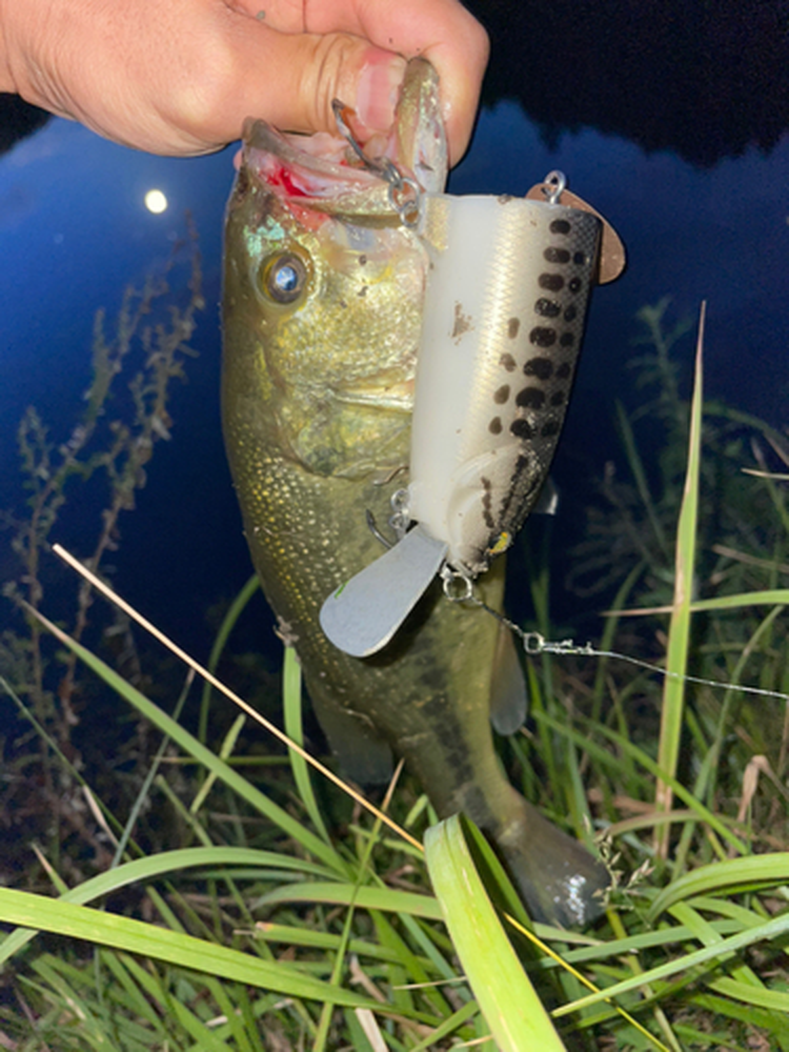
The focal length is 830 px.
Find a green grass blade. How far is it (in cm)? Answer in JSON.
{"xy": [680, 609], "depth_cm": 40.3}
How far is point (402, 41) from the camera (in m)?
0.40
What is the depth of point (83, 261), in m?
0.55
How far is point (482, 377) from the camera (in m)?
0.33
